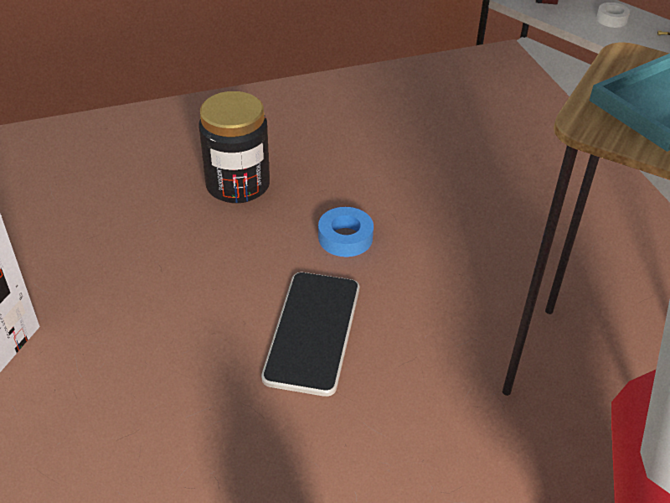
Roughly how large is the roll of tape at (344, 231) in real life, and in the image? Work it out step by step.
Real span ≈ 5.9 cm
Edges: (318, 231), (373, 231)
Span in pixels = 373 - 318 = 55 px
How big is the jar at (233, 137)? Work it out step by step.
Real span ≈ 12.5 cm
Edges: (230, 91), (239, 203)
Span in pixels = √((239 - 230)² + (203 - 91)²) = 112 px
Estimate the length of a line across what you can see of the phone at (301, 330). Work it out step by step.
Real span ≈ 7.0 cm
Edges: (277, 325), (346, 341)
Span in pixels = √((346 - 277)² + (341 - 325)²) = 71 px
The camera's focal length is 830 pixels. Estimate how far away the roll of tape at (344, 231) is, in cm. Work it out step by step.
Distance = focal length × real span / span in pixels = 830 × 5.9 / 55 = 89.0 cm
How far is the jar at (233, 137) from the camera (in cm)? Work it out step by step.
Distance = focal length × real span / span in pixels = 830 × 12.5 / 112 = 92.6 cm
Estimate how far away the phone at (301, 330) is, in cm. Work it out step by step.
Distance = focal length × real span / span in pixels = 830 × 7.0 / 71 = 81.8 cm
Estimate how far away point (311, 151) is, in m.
1.03
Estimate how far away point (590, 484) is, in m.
0.71
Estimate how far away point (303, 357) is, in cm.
78.9
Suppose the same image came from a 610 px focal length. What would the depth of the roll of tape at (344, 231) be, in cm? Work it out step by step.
Distance = focal length × real span / span in pixels = 610 × 5.9 / 55 = 65.4 cm
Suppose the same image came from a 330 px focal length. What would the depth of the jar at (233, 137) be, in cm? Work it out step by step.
Distance = focal length × real span / span in pixels = 330 × 12.5 / 112 = 36.8 cm
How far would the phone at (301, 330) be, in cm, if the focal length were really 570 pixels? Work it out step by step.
Distance = focal length × real span / span in pixels = 570 × 7.0 / 71 = 56.2 cm
